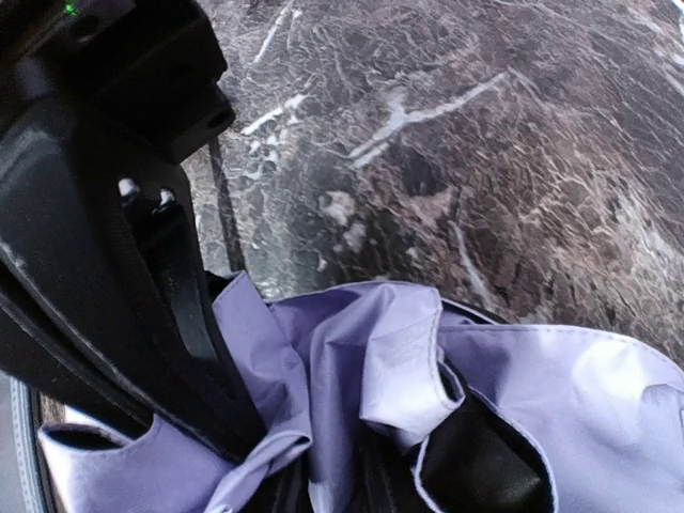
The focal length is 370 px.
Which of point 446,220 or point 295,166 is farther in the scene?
point 295,166

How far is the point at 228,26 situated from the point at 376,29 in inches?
5.60

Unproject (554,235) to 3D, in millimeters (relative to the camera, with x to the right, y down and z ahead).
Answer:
(67, -6, 96)

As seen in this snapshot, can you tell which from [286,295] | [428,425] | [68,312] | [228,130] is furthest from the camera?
[228,130]

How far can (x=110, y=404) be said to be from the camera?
52 millimetres

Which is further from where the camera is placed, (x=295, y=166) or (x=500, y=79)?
(x=295, y=166)

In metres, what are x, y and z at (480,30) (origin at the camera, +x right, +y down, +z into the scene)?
(0.063, -0.096, 0.126)

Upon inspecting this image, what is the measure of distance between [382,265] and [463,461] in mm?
73

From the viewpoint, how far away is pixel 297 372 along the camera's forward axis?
0.284 feet

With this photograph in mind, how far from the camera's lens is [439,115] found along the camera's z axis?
0.126m

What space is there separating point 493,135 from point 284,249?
90 millimetres

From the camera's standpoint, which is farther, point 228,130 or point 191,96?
point 228,130

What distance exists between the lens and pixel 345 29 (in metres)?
0.165

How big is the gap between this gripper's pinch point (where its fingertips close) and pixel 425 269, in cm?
6.0

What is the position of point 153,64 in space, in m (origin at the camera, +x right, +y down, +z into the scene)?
(-0.036, -0.039, 0.061)

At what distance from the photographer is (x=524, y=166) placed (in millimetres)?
106

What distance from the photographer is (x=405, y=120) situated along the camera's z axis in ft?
0.436

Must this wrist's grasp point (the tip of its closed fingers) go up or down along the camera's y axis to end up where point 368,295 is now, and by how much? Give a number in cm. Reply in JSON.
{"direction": "up", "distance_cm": 4.3}

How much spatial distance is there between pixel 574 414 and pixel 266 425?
7.7 cm

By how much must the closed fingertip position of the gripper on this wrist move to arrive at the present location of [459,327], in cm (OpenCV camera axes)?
(3.5, -3.2, 0.3)

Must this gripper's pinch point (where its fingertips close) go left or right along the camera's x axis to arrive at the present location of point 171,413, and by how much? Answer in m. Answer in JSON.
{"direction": "left", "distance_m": 0.028}

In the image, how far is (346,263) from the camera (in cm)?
13.0

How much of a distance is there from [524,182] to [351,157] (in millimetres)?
67

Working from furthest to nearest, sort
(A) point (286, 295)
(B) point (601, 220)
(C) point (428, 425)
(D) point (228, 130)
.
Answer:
(D) point (228, 130), (A) point (286, 295), (B) point (601, 220), (C) point (428, 425)

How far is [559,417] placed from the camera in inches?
2.95

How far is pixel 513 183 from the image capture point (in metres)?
0.106

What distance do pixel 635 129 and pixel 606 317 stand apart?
6.4cm
